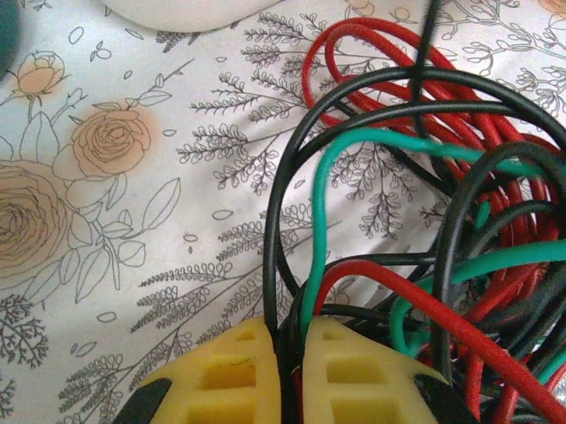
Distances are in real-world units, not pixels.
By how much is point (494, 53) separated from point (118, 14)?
0.161 metres

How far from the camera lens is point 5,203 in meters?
0.112

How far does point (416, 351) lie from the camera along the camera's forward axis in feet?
0.288

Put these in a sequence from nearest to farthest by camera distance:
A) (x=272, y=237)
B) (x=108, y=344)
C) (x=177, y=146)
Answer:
1. (x=272, y=237)
2. (x=108, y=344)
3. (x=177, y=146)

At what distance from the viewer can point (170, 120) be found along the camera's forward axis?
0.414 ft

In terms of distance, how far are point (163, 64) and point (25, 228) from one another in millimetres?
76

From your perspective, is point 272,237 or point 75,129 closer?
point 272,237

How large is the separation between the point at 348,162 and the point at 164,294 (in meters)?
0.079

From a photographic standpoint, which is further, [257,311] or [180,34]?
[180,34]

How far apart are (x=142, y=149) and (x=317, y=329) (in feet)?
0.283

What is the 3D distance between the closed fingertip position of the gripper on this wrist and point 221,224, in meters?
0.045

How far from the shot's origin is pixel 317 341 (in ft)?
0.252

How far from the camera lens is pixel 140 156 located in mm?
121

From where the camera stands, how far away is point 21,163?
116 mm

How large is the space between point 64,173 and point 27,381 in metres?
0.065

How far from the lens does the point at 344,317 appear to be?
0.106 m

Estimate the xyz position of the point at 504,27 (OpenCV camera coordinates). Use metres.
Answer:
(0.100, -0.084, 0.156)

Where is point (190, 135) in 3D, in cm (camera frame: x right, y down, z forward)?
(-3.5, -2.8, 12.5)

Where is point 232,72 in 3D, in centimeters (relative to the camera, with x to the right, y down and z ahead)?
(-2.1, -5.5, 13.5)

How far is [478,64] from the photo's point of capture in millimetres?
148

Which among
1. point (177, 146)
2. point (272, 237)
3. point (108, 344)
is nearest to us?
point (272, 237)

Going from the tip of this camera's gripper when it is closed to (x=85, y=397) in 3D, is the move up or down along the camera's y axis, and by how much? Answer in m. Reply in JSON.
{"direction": "down", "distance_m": 0.019}

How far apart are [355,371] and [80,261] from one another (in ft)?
0.295

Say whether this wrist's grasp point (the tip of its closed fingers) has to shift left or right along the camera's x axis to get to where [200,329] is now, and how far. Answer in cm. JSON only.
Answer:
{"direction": "left", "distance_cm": 2.8}

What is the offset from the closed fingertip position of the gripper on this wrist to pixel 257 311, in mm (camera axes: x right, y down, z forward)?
(-11, -3, 16)

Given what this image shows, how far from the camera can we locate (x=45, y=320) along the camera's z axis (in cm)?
10.3

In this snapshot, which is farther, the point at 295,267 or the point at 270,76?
the point at 270,76
